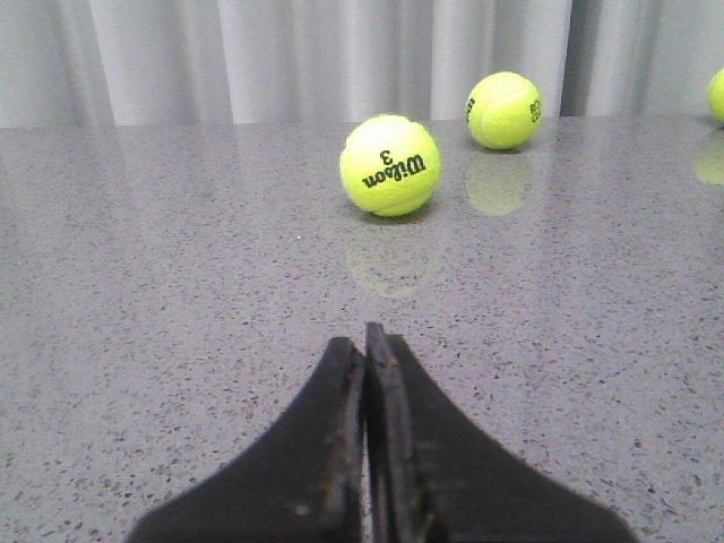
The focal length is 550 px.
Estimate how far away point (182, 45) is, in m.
0.65
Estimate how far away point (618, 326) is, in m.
0.26
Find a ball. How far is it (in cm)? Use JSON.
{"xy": [390, 155], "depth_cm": 35.5}
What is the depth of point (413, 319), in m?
0.27
